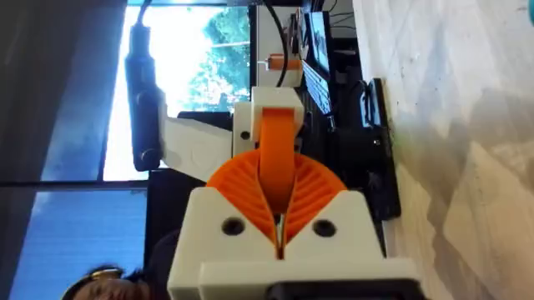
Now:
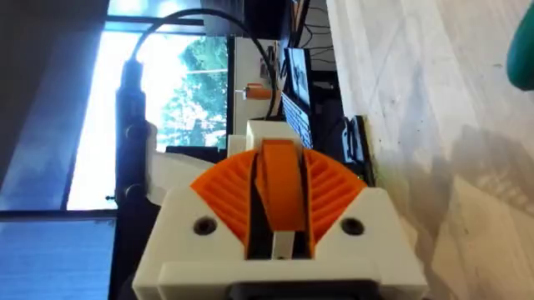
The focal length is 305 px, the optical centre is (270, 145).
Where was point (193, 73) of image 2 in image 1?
[217, 47]
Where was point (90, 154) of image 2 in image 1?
[121, 128]
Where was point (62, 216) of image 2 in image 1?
[100, 186]
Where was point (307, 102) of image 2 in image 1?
[327, 68]
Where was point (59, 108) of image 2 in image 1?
[90, 85]
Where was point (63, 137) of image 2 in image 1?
[96, 113]
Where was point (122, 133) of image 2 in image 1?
[133, 99]
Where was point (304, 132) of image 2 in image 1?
[324, 101]
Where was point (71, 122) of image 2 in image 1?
[102, 97]
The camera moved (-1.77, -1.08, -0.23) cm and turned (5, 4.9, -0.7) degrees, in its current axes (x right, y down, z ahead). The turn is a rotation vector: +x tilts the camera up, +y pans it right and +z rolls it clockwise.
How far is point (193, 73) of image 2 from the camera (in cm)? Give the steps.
Match in image 1: (217, 47)
Lens distortion: small
Without the rotation = (217, 47) rotated by (-5, -4.9, 0.7) degrees = (192, 73)
Shift in x = 192 − 193 = -1 px, too small to triangulate
Estimated depth ≈ 316.0 cm
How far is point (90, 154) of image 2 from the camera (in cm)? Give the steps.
Match in image 1: (121, 128)
Lens distortion: small
Without the rotation = (121, 128) rotated by (-5, -4.9, 0.7) degrees = (87, 152)
Shift in x = 87 − 90 = -3 px, too small to triangulate
Estimated depth ≈ 250.7 cm
